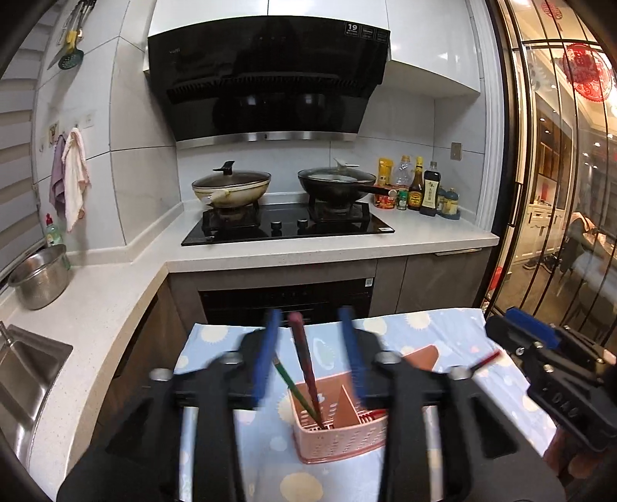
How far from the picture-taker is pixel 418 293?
868 mm

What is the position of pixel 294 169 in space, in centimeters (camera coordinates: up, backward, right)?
(40.9, -114.8, -7.6)

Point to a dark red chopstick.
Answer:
(304,359)

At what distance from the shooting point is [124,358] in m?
0.348

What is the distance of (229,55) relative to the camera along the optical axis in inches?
22.89

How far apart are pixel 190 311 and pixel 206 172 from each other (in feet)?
2.317

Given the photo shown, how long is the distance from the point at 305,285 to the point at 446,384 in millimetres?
699

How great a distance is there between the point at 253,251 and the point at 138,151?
569 millimetres

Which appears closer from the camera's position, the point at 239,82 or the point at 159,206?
the point at 239,82

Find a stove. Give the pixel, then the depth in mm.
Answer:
[285, 224], 883 mm

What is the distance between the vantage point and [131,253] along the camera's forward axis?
0.605 m

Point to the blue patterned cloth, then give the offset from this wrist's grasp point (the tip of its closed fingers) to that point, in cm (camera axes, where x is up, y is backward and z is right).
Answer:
(423, 332), offset (-14.4, -32.4, 25.1)

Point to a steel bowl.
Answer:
(38, 278)

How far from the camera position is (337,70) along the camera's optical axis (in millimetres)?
686

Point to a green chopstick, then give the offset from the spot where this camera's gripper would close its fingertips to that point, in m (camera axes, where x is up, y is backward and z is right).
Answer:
[293, 386], offset (-0.097, -0.073, -0.015)

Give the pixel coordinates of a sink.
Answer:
(23,379)

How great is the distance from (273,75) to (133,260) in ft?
2.599

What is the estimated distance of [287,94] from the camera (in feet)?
2.784

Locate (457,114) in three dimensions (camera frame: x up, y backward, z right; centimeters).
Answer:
(72.7, -93.6, 79.4)

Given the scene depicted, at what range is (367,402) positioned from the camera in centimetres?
6.5

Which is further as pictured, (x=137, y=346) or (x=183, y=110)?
(x=183, y=110)

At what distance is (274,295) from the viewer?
2.481 feet

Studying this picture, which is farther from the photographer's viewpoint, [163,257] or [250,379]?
[163,257]
